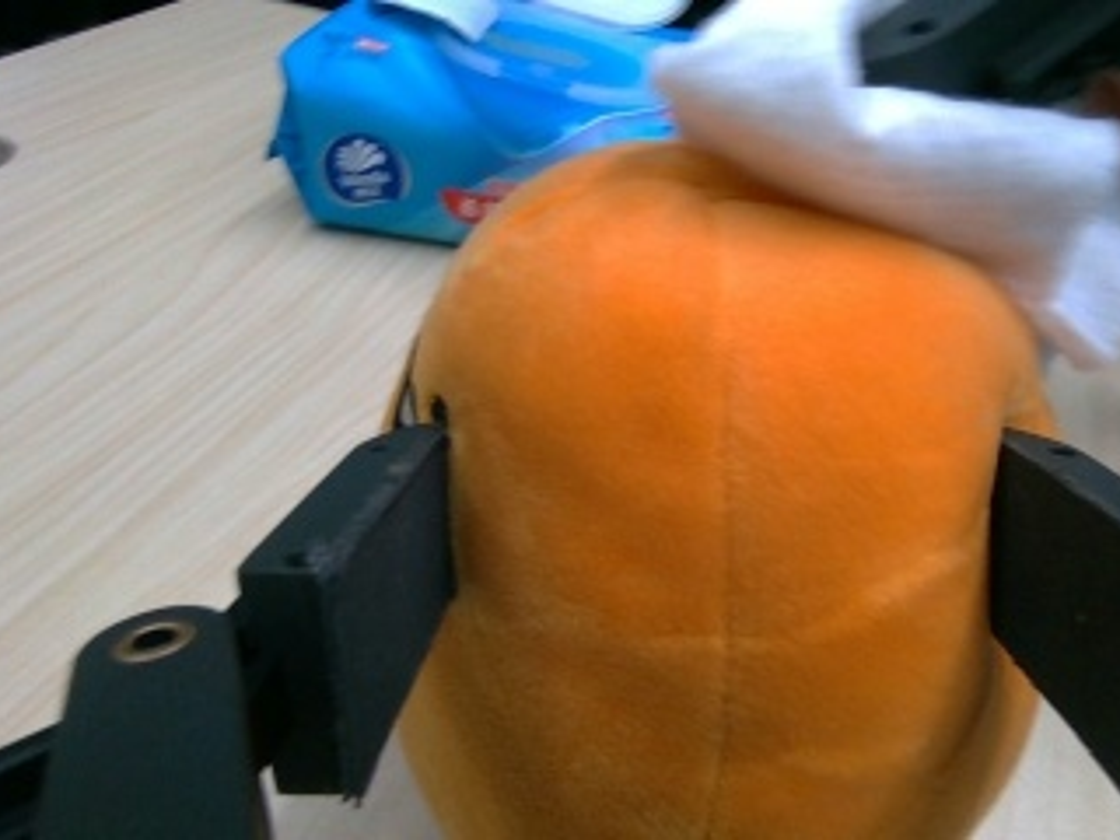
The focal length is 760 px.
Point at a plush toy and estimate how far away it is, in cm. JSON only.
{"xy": [726, 376], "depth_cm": 7.2}
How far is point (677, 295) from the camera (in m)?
0.074
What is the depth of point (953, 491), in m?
0.079
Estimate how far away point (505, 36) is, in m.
0.305
